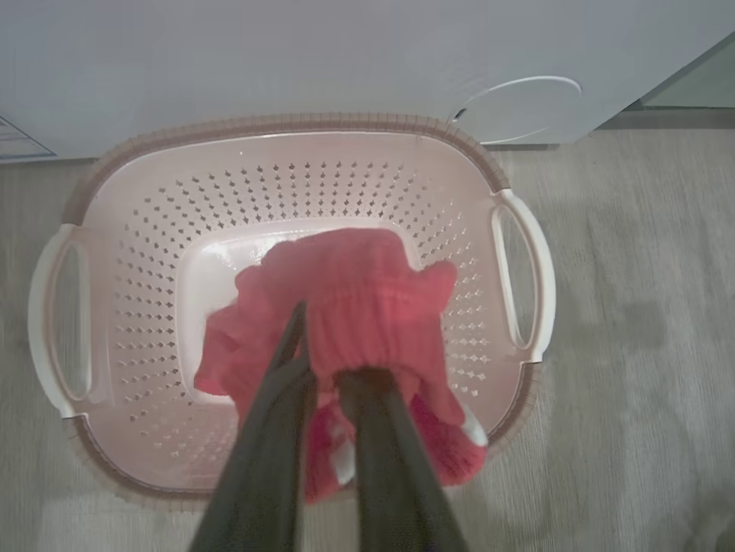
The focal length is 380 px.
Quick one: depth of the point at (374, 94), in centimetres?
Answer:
31.0 centimetres
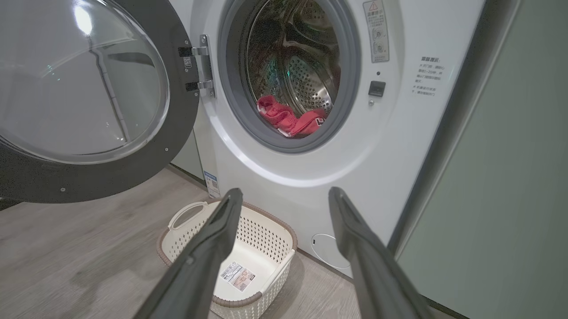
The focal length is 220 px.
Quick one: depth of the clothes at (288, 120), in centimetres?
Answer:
57.4 centimetres
